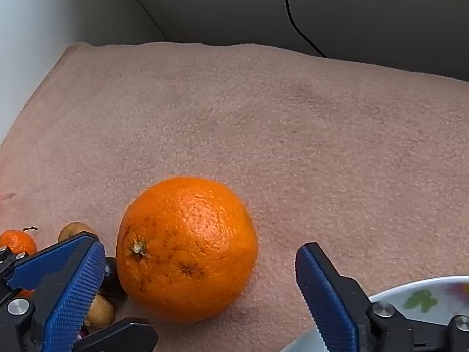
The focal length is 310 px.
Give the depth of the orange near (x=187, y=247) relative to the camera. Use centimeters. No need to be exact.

12 centimeters.

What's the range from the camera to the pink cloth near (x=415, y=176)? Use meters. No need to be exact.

0.14 meters.

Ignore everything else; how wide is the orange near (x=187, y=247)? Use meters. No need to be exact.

0.06 meters.

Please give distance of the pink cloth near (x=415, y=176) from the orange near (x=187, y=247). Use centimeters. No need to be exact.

13 centimeters.

